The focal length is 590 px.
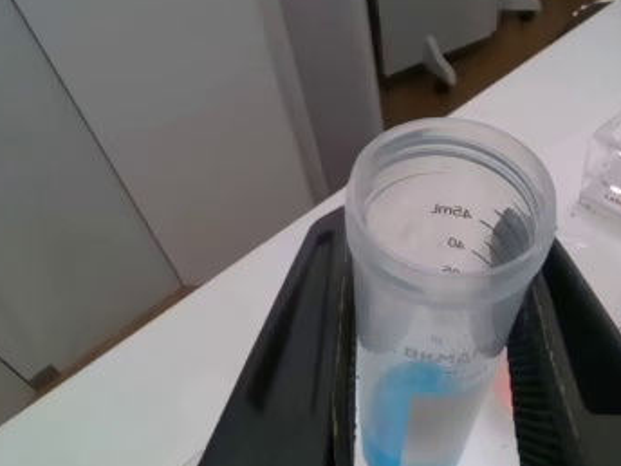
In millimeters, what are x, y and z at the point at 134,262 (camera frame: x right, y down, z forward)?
(-391, 69, 1355)

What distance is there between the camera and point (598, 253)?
45.2cm

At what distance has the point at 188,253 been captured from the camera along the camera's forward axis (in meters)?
1.383

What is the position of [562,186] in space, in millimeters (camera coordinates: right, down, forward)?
(228, -42, 509)

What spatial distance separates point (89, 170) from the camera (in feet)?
3.904

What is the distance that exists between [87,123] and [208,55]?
311mm

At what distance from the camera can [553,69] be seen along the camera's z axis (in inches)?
24.61

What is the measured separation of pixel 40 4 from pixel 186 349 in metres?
0.738

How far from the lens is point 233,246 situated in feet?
4.332

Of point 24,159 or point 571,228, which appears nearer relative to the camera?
point 571,228

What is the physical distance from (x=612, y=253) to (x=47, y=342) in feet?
3.933

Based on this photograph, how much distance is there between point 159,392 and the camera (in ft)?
1.484

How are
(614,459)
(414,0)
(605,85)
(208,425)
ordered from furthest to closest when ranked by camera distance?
(414,0) → (605,85) → (208,425) → (614,459)

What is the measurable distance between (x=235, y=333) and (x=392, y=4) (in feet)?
4.713

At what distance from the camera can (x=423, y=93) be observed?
1838 millimetres

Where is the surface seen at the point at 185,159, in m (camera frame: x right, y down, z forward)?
(-0.237, -0.140, 1.159)

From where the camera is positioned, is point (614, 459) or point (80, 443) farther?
point (80, 443)

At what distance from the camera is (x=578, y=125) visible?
56.0cm

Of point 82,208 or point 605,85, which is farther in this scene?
point 82,208

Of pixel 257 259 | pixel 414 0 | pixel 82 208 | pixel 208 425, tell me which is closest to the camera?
pixel 208 425

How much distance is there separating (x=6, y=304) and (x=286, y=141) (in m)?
0.647

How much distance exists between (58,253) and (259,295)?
2.845 feet

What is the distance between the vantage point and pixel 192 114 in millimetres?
1070
